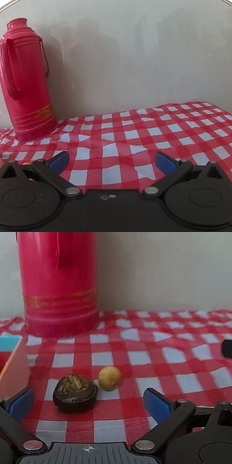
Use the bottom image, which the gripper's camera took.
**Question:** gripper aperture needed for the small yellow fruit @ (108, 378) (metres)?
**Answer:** roughly 0.026 m

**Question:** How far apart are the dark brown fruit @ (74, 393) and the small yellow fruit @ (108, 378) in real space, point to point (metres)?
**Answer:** roughly 0.045 m

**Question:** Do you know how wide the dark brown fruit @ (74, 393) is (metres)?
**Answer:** roughly 0.043 m

